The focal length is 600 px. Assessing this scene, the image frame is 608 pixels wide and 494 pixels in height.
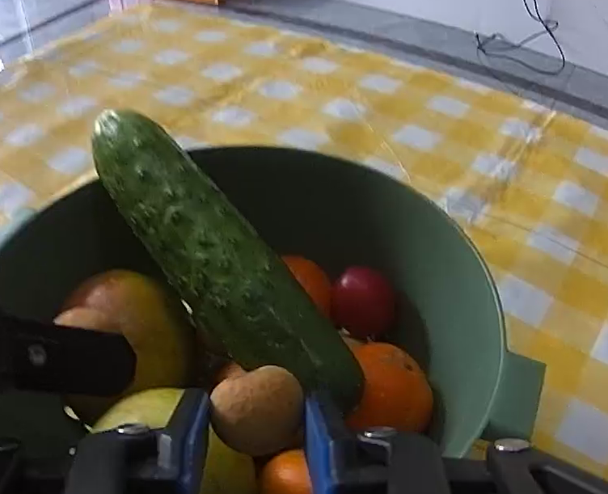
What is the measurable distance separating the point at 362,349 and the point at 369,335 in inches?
1.01

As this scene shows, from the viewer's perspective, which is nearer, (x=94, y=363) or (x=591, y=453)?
(x=94, y=363)

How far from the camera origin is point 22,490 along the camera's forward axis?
0.262 ft

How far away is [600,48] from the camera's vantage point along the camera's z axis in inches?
56.18

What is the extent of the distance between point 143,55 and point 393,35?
118.1 cm

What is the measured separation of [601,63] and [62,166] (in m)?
1.486

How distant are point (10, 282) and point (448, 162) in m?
0.297

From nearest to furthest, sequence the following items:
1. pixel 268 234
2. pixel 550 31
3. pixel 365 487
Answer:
pixel 365 487
pixel 268 234
pixel 550 31

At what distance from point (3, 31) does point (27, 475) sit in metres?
2.197

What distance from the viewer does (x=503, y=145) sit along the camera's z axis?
431 mm

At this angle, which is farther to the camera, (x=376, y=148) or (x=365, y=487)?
(x=376, y=148)

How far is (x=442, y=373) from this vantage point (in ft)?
0.776

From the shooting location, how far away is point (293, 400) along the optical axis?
143mm

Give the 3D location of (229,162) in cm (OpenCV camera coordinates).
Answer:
(-3.5, -4.0, 28.0)

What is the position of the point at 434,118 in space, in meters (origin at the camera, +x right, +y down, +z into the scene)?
(0.102, -0.099, 0.457)

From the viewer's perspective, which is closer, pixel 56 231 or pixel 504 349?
pixel 504 349

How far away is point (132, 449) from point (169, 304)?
156 millimetres

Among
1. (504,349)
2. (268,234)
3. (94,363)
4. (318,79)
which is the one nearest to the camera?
(94,363)

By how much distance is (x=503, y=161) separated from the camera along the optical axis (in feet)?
1.366

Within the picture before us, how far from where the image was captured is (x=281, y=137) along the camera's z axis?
0.437 m

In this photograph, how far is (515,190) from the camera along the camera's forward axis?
391 millimetres

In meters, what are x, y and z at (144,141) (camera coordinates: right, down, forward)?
(-0.064, -0.043, 0.236)

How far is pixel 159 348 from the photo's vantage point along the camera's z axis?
232 mm
